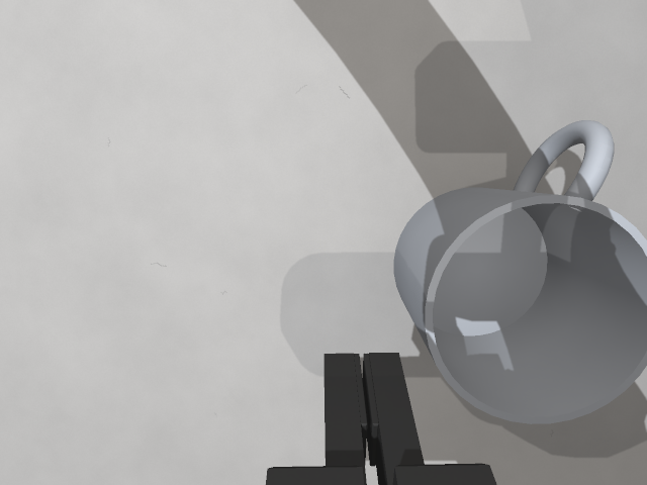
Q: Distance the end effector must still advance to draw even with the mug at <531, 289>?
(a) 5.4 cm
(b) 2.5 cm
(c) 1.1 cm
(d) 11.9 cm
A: d
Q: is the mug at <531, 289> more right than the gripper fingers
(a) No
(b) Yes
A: b
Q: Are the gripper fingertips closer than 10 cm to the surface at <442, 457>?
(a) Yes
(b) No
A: b
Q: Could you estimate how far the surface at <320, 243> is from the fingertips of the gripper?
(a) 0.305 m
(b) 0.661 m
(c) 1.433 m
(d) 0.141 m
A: d
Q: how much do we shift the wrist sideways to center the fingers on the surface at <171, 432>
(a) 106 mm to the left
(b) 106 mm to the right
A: a
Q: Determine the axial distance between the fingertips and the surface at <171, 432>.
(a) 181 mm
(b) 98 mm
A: b
